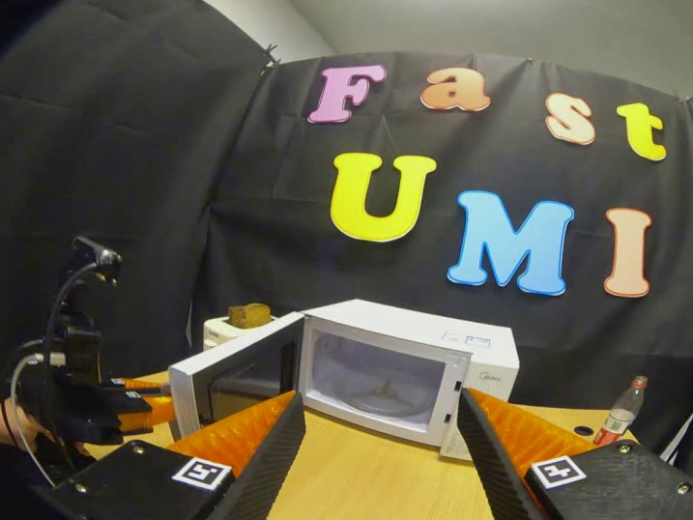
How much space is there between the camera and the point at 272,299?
1064mm

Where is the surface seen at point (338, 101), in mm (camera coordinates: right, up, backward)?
(-46, 694, -1048)

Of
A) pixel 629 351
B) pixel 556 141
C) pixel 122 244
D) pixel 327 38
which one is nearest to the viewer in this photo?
pixel 629 351

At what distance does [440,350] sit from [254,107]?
4.150ft

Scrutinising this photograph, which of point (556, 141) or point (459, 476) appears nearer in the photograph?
point (459, 476)

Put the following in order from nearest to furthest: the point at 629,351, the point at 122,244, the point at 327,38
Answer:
1. the point at 629,351
2. the point at 122,244
3. the point at 327,38

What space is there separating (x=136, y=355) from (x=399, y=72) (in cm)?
165.7

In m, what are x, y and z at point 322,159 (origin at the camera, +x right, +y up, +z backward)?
(-0.092, 0.400, -1.039)

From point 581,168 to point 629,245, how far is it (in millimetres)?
304

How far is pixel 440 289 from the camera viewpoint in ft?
2.780

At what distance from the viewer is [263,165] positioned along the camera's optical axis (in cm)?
107.9

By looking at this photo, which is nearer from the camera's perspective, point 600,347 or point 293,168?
point 600,347

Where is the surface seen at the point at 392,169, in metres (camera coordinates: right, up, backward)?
(0.143, 0.328, -0.938)

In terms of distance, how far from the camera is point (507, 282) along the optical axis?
771 mm

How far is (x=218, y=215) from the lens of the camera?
3.613ft

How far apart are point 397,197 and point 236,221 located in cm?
59.0

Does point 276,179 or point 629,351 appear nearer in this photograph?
point 629,351

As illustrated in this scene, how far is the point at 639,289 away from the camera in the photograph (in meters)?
0.587

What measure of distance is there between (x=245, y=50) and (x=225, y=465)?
1828 millimetres

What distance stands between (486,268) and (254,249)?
77.0 centimetres

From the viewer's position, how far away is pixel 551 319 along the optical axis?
0.704 m

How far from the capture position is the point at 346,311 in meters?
0.668

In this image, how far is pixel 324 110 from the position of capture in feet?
3.496
